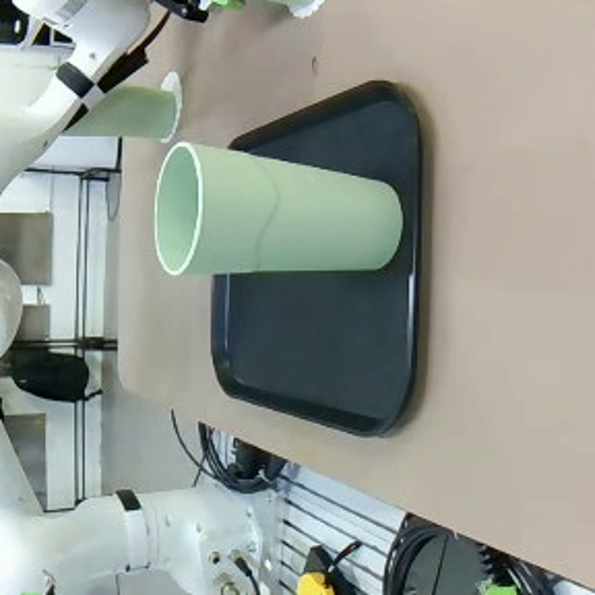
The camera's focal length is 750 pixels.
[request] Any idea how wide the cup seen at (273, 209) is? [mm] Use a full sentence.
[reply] Measured across, the cup seen at (273, 209) comes to 76 mm.
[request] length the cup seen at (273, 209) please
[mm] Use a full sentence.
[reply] The length of the cup seen at (273, 209) is about 174 mm.
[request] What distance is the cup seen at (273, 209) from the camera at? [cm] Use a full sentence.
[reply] Measured from the camera, the cup seen at (273, 209) is 46.0 cm away.
